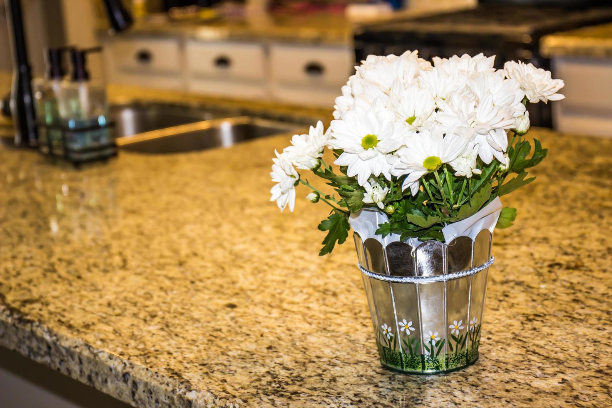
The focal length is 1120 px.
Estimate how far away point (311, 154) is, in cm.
103.7
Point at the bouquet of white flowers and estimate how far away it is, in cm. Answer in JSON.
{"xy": [420, 144], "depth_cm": 99.8}
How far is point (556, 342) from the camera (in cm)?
114.2
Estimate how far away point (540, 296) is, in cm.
122.8
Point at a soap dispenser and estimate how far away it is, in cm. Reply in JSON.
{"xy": [85, 113], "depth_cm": 180.8}
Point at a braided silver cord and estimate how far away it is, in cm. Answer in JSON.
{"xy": [426, 278], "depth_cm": 106.6}
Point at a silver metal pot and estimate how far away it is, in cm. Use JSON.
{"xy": [426, 300], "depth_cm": 107.5}
